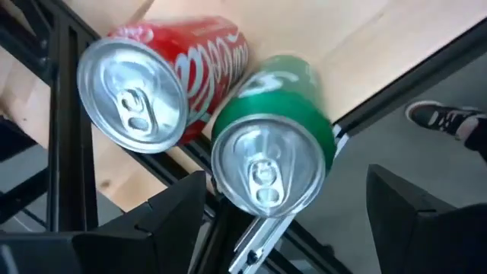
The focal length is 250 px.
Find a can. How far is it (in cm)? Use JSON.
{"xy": [160, 71], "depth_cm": 10.0}
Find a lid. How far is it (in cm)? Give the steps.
Pixel: (132, 93)
Edge pixels: (87, 49), (177, 140)
Size in pixels = sqrt((177 - 87)**2 + (140 - 49)**2) = 128 px
Physical size ~ 5.4 cm
Depth = focal length * physical size / size in pixels = 250 * 5.4 / 128 = 10.5 cm
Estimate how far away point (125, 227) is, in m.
0.06
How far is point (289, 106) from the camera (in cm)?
10.7
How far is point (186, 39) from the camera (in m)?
0.11
